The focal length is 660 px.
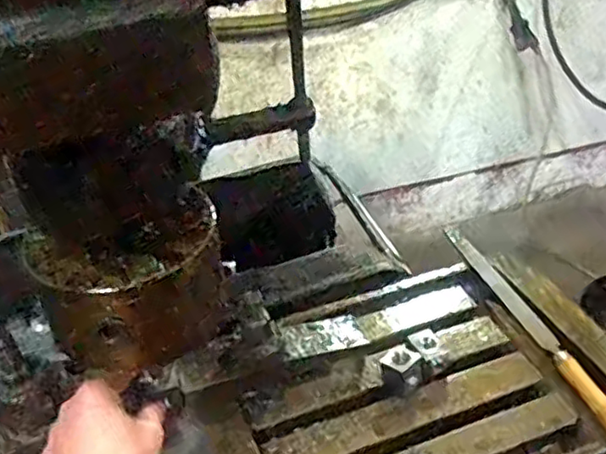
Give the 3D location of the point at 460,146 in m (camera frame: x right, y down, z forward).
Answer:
(0.494, -0.251, 2.059)

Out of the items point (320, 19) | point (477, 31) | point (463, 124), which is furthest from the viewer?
point (463, 124)

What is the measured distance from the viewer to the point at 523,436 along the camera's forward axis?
0.52m

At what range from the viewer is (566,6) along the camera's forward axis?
6.048 ft

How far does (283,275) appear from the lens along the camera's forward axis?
64.3 centimetres

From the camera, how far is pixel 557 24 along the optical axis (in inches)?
73.54

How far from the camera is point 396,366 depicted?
0.55 m

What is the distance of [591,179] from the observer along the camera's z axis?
2.35 metres

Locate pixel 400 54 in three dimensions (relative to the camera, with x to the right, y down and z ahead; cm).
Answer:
(26.8, -47.4, 180.4)

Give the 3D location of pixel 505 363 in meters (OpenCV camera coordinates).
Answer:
(0.181, 0.122, 0.588)

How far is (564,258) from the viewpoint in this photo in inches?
84.27

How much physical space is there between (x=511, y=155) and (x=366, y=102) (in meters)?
0.60

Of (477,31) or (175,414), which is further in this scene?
(477,31)

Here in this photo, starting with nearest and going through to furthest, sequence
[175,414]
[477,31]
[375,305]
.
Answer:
[175,414] → [375,305] → [477,31]

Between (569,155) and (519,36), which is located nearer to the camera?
(519,36)

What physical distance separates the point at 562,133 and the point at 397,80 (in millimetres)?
671

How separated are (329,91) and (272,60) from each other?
0.18 metres

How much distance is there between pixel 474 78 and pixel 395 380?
155.1 cm

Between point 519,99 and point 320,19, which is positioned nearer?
point 320,19

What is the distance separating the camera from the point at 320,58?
5.540ft

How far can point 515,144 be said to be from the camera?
7.002 feet

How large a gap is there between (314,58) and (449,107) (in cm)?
50.8

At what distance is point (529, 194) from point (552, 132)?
22.2 centimetres
